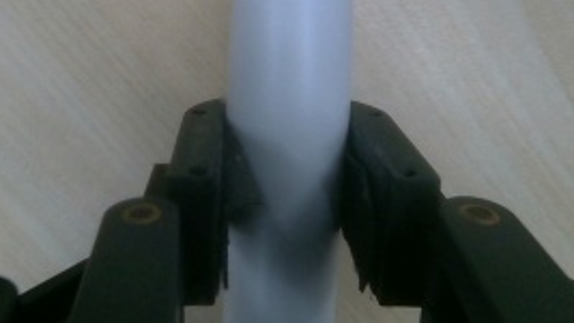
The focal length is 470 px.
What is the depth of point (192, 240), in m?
0.071
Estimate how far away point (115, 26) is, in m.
0.120
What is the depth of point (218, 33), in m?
0.120
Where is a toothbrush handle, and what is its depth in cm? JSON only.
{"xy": [289, 95], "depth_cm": 8.0}
